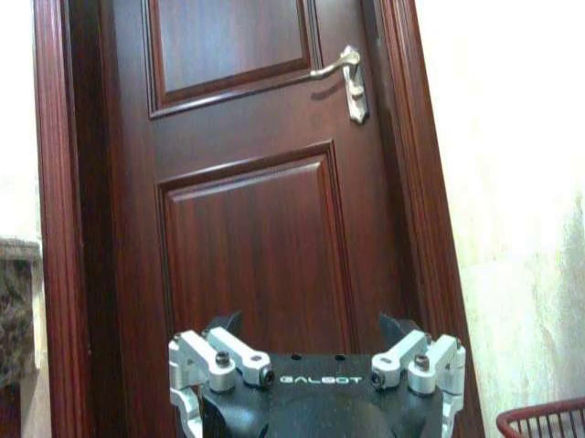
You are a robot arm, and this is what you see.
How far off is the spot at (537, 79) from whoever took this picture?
58.8 centimeters
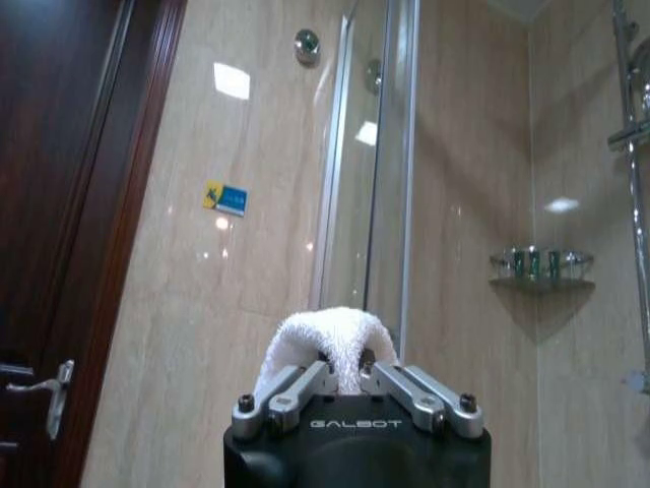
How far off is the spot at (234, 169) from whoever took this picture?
101.3 centimeters
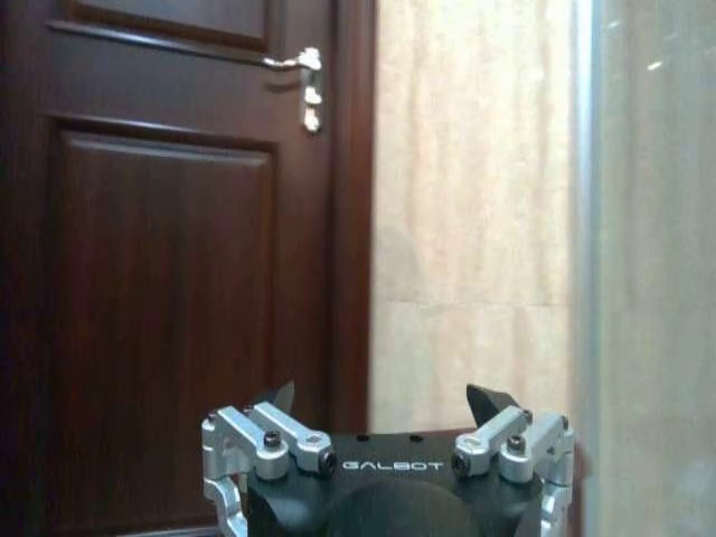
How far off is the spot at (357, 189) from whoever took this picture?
73.6 centimeters
